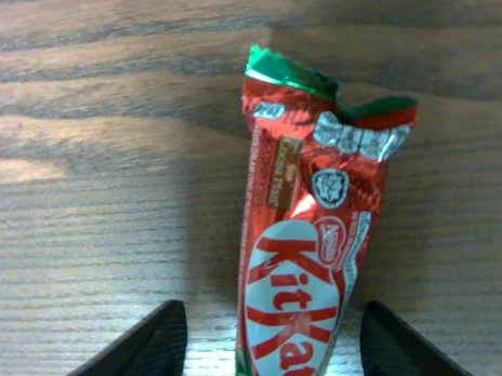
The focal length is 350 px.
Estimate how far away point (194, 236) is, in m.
0.103
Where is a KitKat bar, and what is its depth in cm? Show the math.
Position in the image: (325, 145)
Edges: (237, 364), (334, 81)
Apparent span = sqrt((334 - 237)^2 + (364 - 81)^2) = 299 px
True span ≈ 6.6 cm
Distance from the camera = focal length * true span / apparent span = 350 * 6.6 / 299 = 7.7 cm
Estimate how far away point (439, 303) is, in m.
0.098
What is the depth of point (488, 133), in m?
0.089
